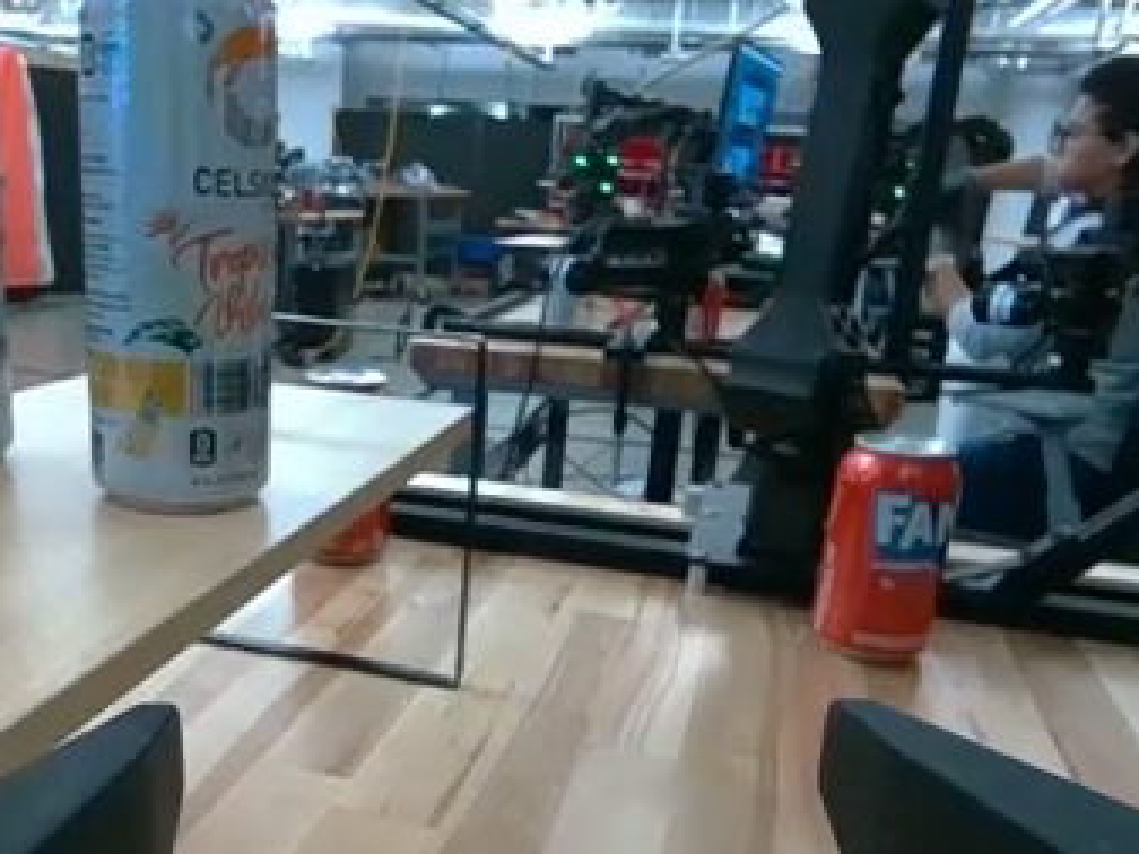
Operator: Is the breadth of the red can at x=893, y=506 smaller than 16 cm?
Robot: yes
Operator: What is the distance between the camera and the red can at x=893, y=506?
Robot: Along the camera's viewing axis, the red can at x=893, y=506 is 0.612 m out.
